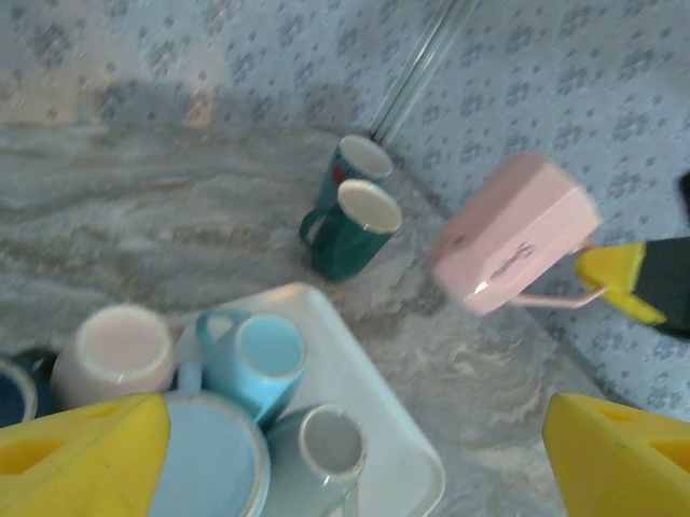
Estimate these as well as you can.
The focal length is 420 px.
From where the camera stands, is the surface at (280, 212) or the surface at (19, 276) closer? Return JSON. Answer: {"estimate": "surface at (19, 276)"}
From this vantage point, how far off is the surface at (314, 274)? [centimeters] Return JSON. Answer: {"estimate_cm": 53.9}
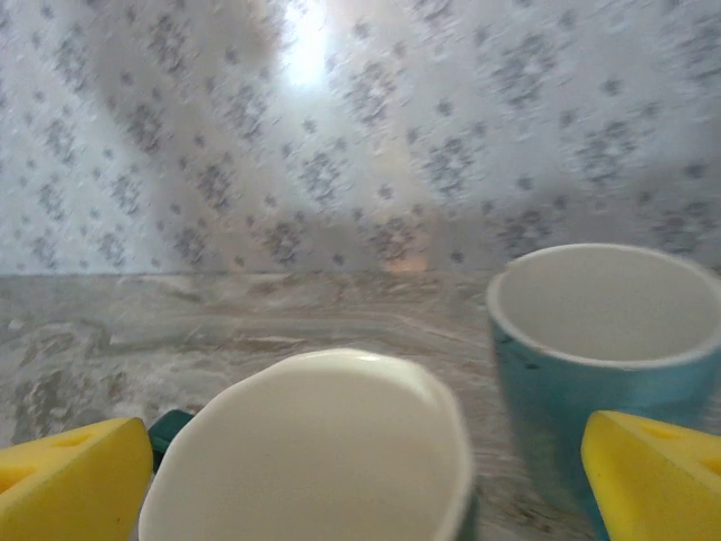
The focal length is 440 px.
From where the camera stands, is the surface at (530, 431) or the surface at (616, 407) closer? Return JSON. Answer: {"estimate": "surface at (616, 407)"}
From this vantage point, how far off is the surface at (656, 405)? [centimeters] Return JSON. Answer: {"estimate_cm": 13.6}
